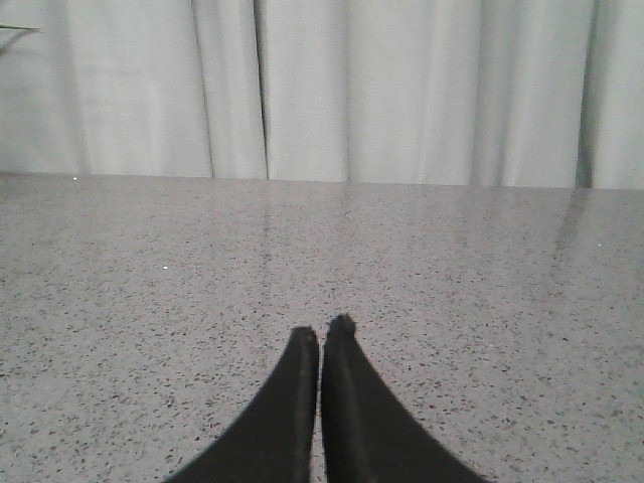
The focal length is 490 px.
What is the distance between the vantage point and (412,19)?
570mm

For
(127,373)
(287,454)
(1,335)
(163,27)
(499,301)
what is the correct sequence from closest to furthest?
(287,454)
(127,373)
(1,335)
(499,301)
(163,27)

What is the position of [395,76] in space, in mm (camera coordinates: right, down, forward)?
(88, -174, 598)

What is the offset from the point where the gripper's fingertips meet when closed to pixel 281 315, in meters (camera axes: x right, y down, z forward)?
(-0.027, 0.030, 0.214)

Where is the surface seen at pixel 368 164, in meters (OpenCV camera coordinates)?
(0.060, -0.074, 0.648)

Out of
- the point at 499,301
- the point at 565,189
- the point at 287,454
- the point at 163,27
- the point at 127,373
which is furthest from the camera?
the point at 565,189

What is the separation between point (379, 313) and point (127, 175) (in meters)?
0.45

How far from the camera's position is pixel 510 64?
594 mm

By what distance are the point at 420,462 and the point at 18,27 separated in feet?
2.24

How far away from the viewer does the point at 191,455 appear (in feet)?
0.72

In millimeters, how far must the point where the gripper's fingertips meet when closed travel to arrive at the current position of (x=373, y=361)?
176

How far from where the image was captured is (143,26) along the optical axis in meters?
0.58

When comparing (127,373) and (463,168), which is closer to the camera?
(127,373)

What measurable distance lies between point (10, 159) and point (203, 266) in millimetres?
406

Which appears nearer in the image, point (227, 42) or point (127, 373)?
point (127, 373)

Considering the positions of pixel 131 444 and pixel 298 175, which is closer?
pixel 131 444

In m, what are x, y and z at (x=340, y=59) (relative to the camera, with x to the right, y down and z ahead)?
(0.021, -0.193, 0.595)

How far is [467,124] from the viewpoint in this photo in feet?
2.00

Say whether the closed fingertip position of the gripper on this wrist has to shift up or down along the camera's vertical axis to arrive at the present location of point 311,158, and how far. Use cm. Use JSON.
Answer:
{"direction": "up", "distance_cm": 11.3}

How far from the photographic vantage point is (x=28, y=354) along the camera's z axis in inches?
11.29

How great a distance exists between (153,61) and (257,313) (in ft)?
1.29

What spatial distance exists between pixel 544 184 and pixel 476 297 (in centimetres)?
34.6

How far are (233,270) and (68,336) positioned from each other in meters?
0.13

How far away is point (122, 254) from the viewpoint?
16.55 inches

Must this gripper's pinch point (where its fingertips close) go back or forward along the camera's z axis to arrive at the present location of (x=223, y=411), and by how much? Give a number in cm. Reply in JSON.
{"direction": "forward", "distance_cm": 12.8}

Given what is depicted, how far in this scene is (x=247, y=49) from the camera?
1.906 ft

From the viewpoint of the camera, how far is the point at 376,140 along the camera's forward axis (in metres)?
0.63
